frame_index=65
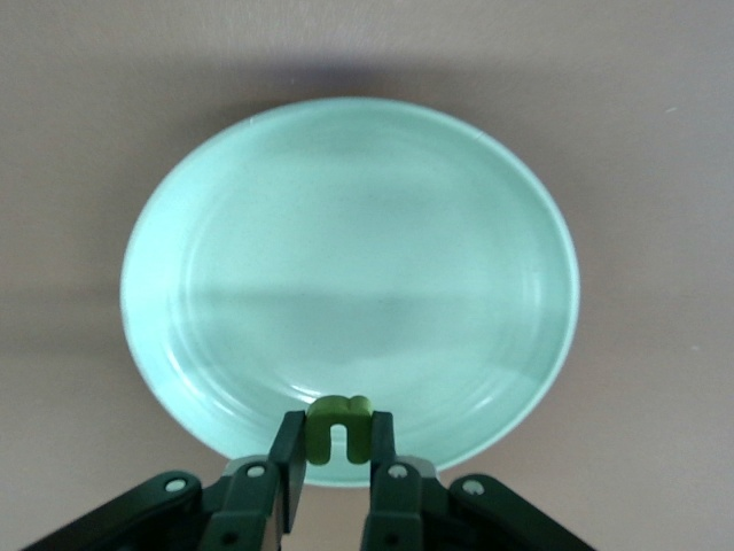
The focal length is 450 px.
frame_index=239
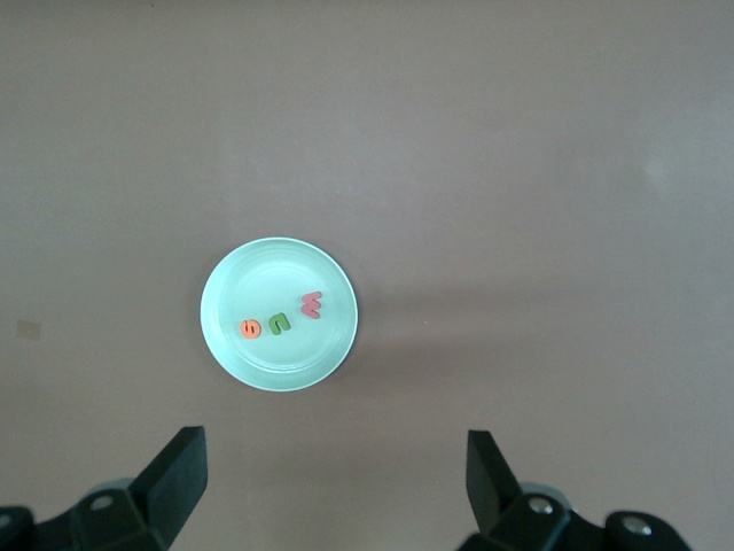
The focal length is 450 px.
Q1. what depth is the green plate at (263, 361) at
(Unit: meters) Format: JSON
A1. {"estimate_m": 0.583}

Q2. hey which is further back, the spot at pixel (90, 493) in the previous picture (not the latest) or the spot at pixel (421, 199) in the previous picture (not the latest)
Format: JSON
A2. {"estimate": "spot at pixel (90, 493) in the previous picture (not the latest)"}

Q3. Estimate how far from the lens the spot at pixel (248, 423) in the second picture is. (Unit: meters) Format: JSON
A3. {"estimate_m": 0.600}

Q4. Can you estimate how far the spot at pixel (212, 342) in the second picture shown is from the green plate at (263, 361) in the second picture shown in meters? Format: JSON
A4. {"estimate_m": 0.068}

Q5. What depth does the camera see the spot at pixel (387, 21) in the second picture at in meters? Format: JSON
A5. {"estimate_m": 0.548}

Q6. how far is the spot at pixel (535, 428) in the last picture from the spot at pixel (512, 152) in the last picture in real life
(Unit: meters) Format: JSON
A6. {"estimate_m": 0.371}

